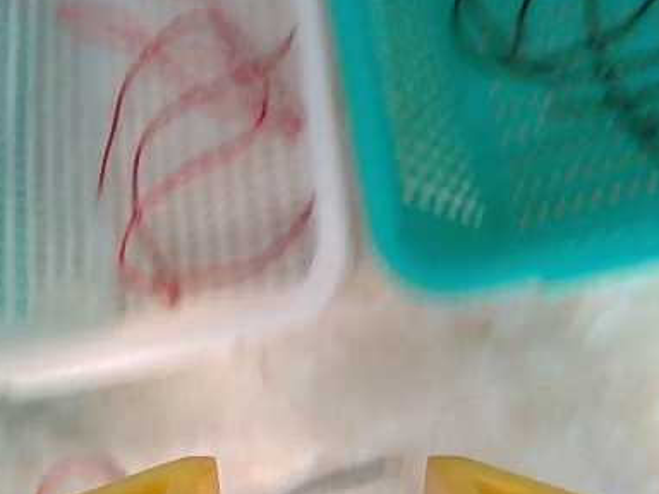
* **the spot at x=450, y=18 z-depth:** 39.1 cm
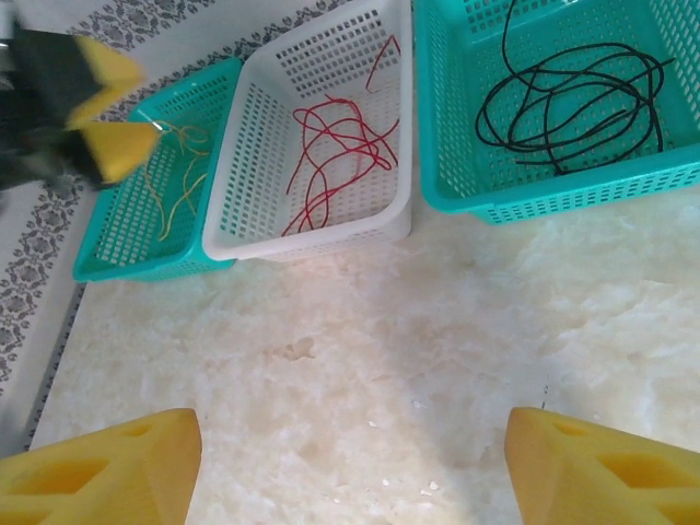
* **the spot at x=112, y=417 z-depth:** 62.7 cm
